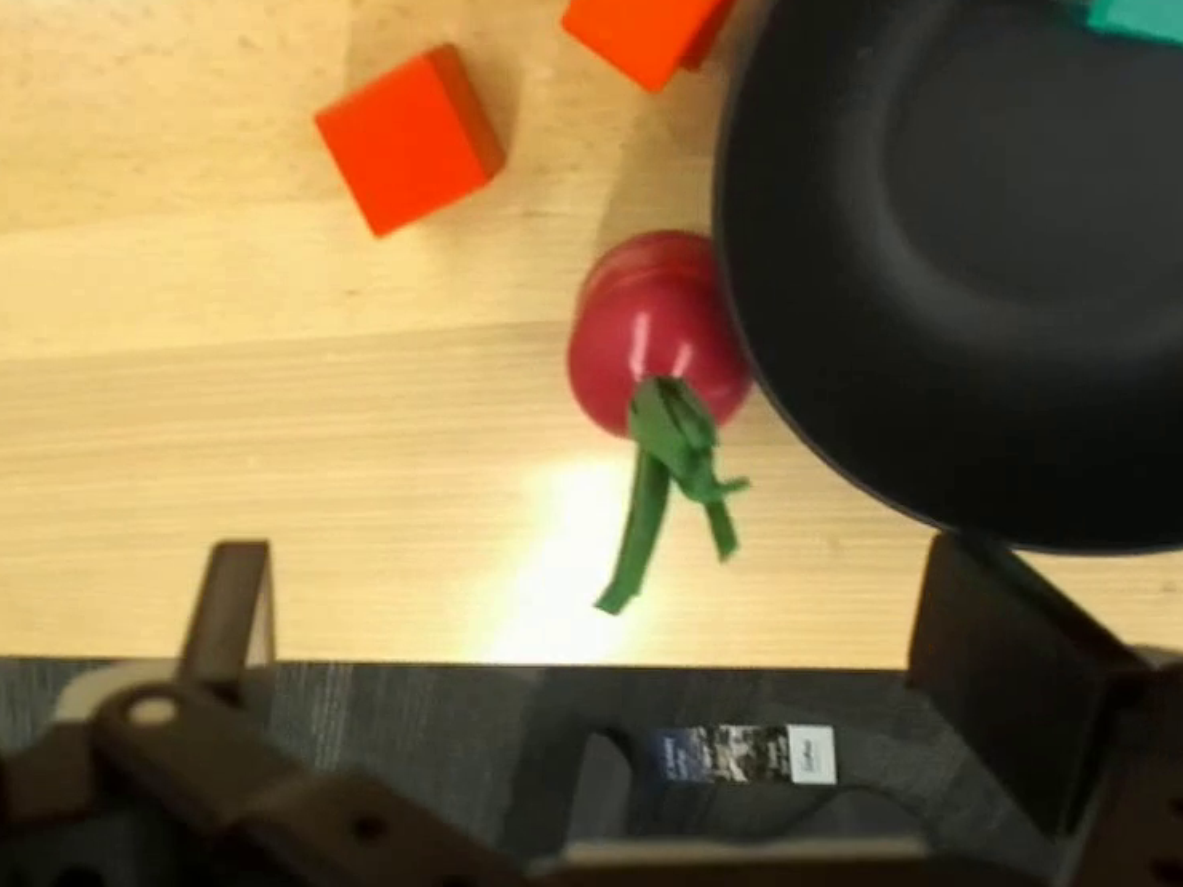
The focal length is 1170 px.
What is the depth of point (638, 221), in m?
0.34
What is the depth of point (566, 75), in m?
0.32
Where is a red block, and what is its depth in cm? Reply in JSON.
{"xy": [406, 127], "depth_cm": 30.9}
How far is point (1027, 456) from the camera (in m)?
0.30
